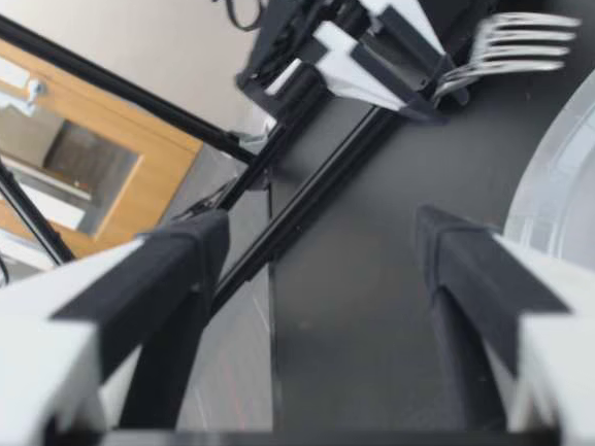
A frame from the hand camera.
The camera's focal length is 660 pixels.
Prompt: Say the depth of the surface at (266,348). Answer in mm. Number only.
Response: 652

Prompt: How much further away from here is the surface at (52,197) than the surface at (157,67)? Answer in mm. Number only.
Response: 3470

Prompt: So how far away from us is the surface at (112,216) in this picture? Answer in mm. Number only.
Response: 4273

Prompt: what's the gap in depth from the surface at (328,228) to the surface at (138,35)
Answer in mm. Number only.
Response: 166

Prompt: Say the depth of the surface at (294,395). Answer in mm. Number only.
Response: 568

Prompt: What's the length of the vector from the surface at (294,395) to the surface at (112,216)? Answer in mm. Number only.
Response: 3899

